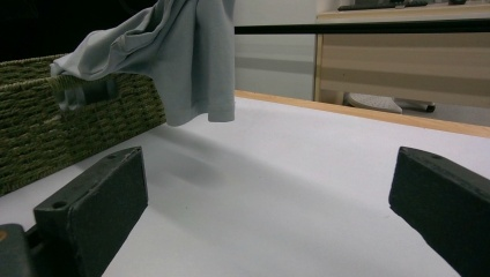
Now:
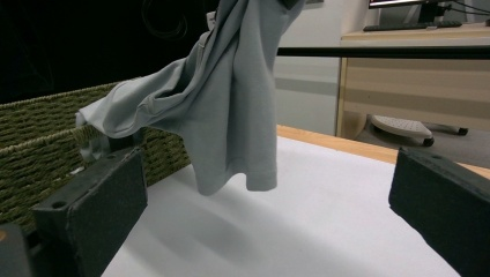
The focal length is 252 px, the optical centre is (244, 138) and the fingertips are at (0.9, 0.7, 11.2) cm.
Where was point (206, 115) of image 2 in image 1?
[173, 55]
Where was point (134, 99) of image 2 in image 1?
[107, 43]
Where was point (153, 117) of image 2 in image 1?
[125, 55]
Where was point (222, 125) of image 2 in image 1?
[185, 61]
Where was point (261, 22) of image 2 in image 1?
out of view
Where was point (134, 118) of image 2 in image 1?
[108, 59]
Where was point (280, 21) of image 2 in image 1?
out of view
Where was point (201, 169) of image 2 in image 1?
[168, 102]
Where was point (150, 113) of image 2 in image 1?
[123, 51]
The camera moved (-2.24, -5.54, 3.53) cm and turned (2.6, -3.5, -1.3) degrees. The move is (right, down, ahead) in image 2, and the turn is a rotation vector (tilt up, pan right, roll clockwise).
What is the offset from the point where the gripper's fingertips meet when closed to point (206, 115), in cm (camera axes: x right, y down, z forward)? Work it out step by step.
In image 1: (173, 55)
Lens distortion: small
Without the rotation = (173, 55) rotated by (-2.6, 3.5, 1.3) degrees = (192, 67)
Parallax in y = 67 - 115 = -48 px
Pixels from centre = 67 - 138 = -71 px
Depth = (focal length * move down - pixels from centre * move ahead) / parallax = (252 * (-5.54) - (-71) * 3.53) / (-48) = (-1396.08 - (-250.63)) / (-48) = -1145.45 / (-48) = 23.9 cm
Right of the camera = (x - centre x) * depth / focal length = (206 - 244) * 23.9 / 252 = -3.6 cm
Down from the camera = (y - centre y) * depth / focal length = (115 - 138) * 23.9 / 252 = -2.2 cm
Offset = (right, down, depth) - fingertips = (-3.6, -2.2, 23.9) - (0.9, 0.7, 11.2) = (-4.5, -2.9, 12.7) cm
Between the fingers? no
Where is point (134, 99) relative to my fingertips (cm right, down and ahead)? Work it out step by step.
In image 1: (107, 43)
Lens distortion: small
Without the rotation = (107, 43) rotated by (-2.6, 3.5, 1.3) degrees = (130, 56)
Parallax in y = 56 - 99 = -43 px
Pixels from centre = 56 - 138 = -82 px
Depth = (focal length * move down - pixels from centre * move ahead) / parallax = (252 * (-5.54) - (-82) * 3.53) / (-43) = (-1396.08 - (-289.46)) / (-43) = -1106.62 / (-43) = 25.7 cm
Right of the camera = (x - centre x) * depth / focal length = (134 - 244) * 25.7 / 252 = -11.2 cm
Down from the camera = (y - centre y) * depth / focal length = (99 - 138) * 25.7 / 252 = -4.0 cm
Offset = (right, down, depth) - fingertips = (-11.2, -4.0, 25.7) - (0.9, 0.7, 11.2) = (-12.1, -4.7, 14.5) cm
Between the fingers? no
